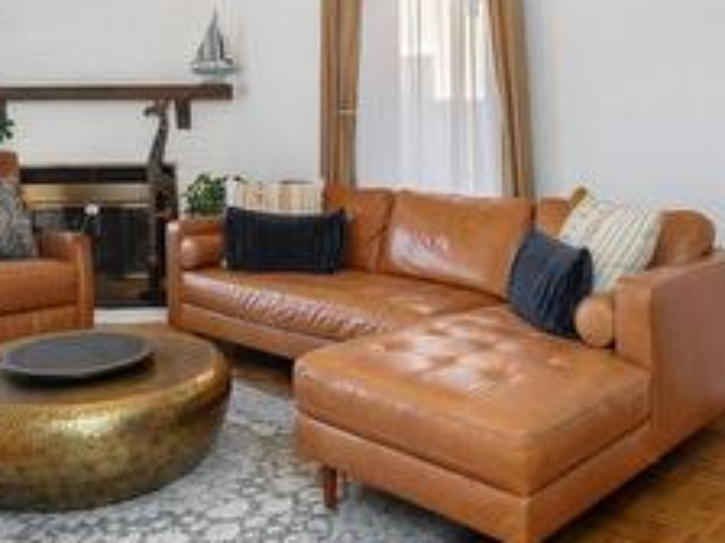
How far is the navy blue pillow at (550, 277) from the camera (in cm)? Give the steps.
Edges: (563, 240), (536, 328)
Physical size ≈ 31.9 cm
Size in pixels = √((563 − 536)² + (328 − 240)²) = 92 px
Focal length ≈ 790 px
Distance = focal length × physical size / size in pixels = 790 × 31.9 / 92 = 273.9 cm
